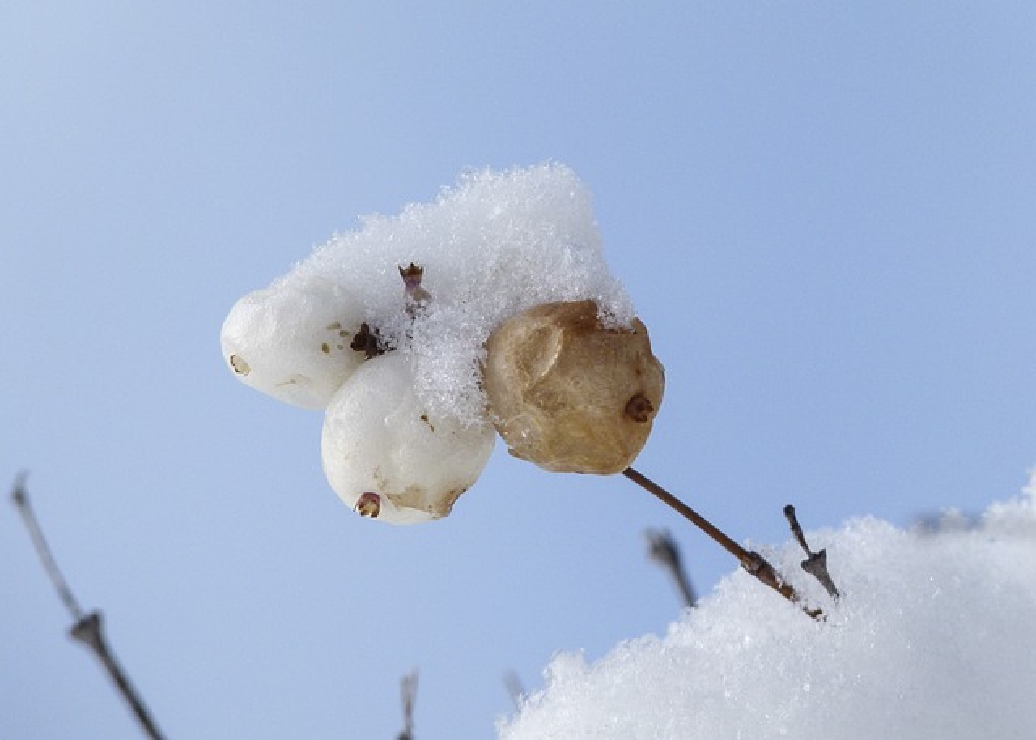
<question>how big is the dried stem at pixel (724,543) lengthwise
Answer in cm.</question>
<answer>1.7 cm</answer>
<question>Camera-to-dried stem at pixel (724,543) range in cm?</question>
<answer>11.1 cm</answer>
